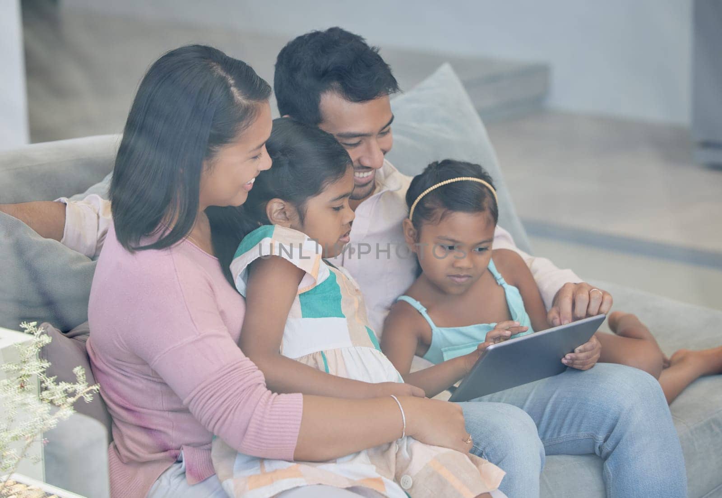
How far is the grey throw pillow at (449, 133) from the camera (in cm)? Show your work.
Edges: (436, 69), (529, 253)
Physical size ≈ 31.5 cm
Size in pixels = √((529 - 436)² + (253 - 69)²) = 206 px
Focal length ≈ 2550 px
Depth = focal length · physical size / size in pixels = 2550 · 31.5 / 206 = 389.9 cm
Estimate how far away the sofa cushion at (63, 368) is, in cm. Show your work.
Edges: (78, 325), (108, 443)
Physical size ≈ 15.6 cm
Size in pixels = √((108 - 78)² + (443 - 325)²) = 122 px
Depth = focal length · physical size / size in pixels = 2550 · 15.6 / 122 = 326.1 cm
